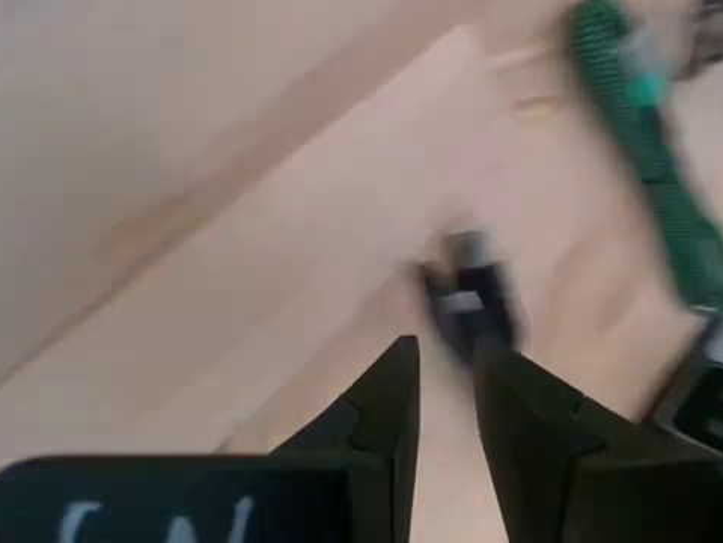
[request] Which has the larger depth value, the point at (x=431, y=484) or the point at (x=264, y=278)?
Options: the point at (x=264, y=278) | the point at (x=431, y=484)
[reply] the point at (x=431, y=484)
[request] Answer this for the image: the point at (x=65, y=245) closer to the camera than the point at (x=719, y=187)?
Options: No | Yes
[reply] Yes
[request] If I'm looking through this camera, how far away is the point at (x=279, y=219)?
Options: 0.225 meters | 0.129 meters | 0.391 meters | 0.678 meters
[reply] 0.129 meters
[request] Guess how far the point at (x=559, y=187) is from the lens.
Options: 1.249 meters | 0.177 meters | 0.339 meters | 0.651 meters
[reply] 0.177 meters
[request] I'd like to know the distance between the point at (x=279, y=219) and the point at (x=264, y=278).
[reply] 0.016 meters
[request] the camera and the point at (x=297, y=122) more than 0.2 meters apart?
Options: No | Yes
[reply] No
[request] Please estimate how far the point at (x=297, y=122) lies from the point at (x=559, y=187).
Options: 0.103 meters | 0.153 meters
[reply] 0.103 meters
